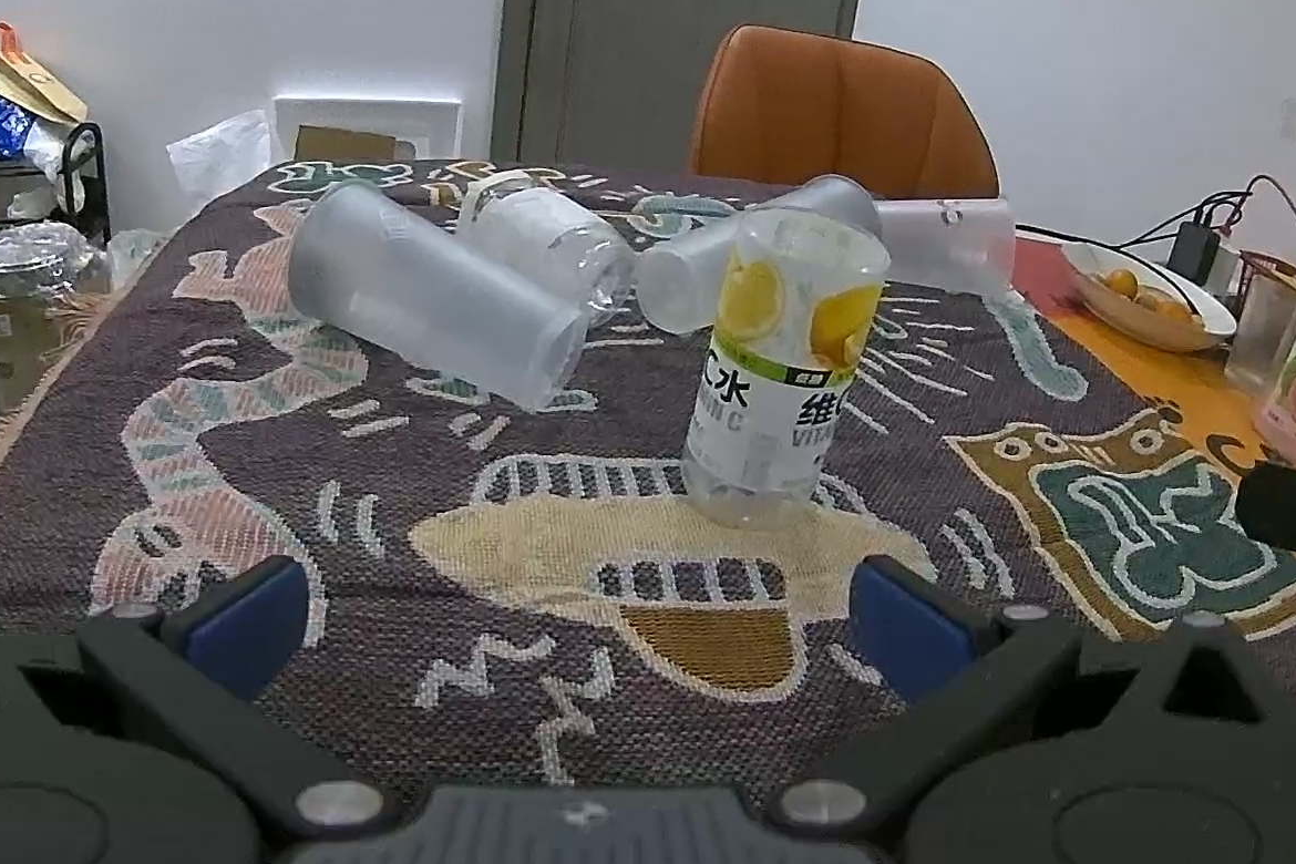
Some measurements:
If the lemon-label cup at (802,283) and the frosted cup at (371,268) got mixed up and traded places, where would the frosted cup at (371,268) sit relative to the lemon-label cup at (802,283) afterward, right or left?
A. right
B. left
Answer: A.
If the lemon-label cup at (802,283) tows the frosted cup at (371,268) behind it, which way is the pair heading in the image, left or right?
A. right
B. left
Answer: A.
